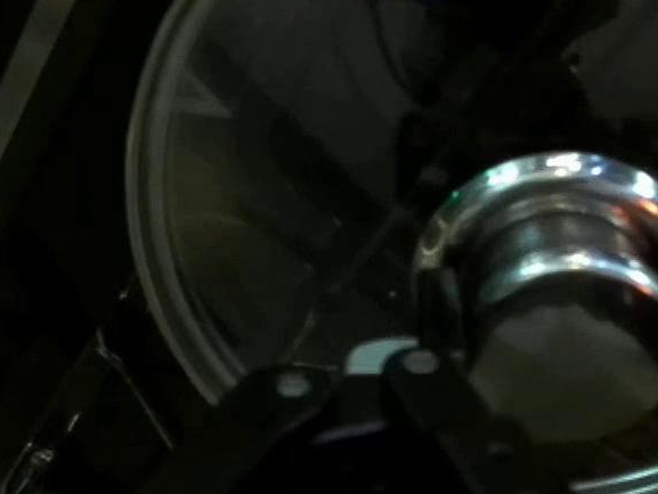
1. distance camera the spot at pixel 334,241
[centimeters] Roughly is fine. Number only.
22
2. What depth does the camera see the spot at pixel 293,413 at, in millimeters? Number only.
112
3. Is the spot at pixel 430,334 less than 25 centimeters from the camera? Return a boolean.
true
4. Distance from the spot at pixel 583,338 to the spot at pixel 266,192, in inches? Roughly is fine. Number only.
4
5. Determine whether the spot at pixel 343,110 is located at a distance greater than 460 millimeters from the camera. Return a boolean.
false
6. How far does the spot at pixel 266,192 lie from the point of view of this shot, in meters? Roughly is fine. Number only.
0.21
